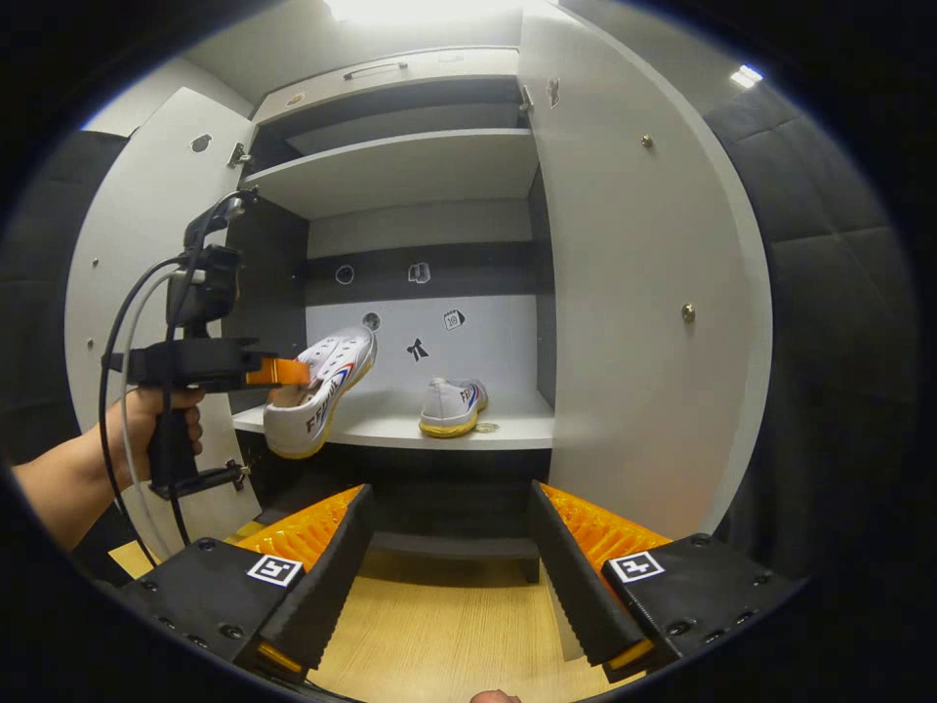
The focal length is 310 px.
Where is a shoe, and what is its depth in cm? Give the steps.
Pixel: (454, 403)
Opposite edges: (424, 402), (478, 412)
Size in pixels = √((478 − 424)² + (412 − 402)²) = 55 px
Actual size ≈ 6.6 cm
Distance = focal length × actual size ÷ size in pixels = 310 × 6.6 ÷ 55 = 37.2 cm
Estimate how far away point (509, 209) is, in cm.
56.6
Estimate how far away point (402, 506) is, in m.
0.468
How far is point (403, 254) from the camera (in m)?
0.600
